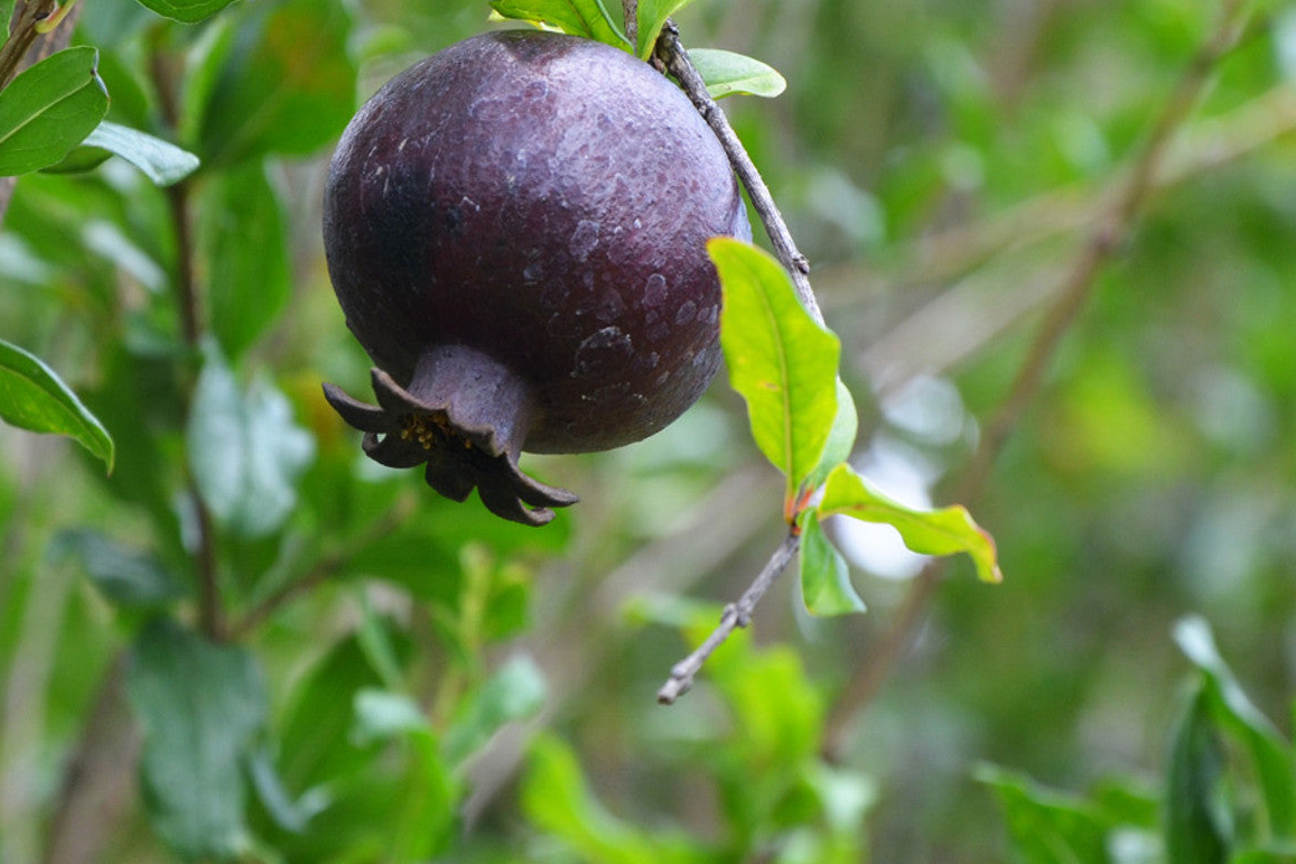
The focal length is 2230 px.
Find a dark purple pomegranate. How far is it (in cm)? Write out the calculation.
Location: (527, 259)
Opposite edges: (483, 500), (569, 39)
Apparent size = sqrt((569 - 483)^2 + (500 - 39)^2) = 469 px
Physical size: about 7.9 cm
Depth = focal length * physical size / apparent size = 2230 * 7.9 / 469 = 37.6 cm
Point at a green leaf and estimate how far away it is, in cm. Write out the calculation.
Location: (777, 361)
Opposite edges: (737, 240), (792, 513)
Apparent size = sqrt((792 - 737)^2 + (513 - 240)^2) = 278 px
Physical size: about 4.6 cm
Depth = focal length * physical size / apparent size = 2230 * 4.6 / 278 = 36.9 cm
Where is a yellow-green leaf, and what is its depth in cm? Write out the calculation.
Location: (911, 521)
Opposite edges: (823, 485), (997, 557)
Apparent size = sqrt((997 - 823)^2 + (557 - 485)^2) = 188 px
Physical size: about 3.2 cm
Depth = focal length * physical size / apparent size = 2230 * 3.2 / 188 = 38.0 cm
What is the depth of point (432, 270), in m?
0.374
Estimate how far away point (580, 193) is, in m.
0.370
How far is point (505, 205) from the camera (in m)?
0.369
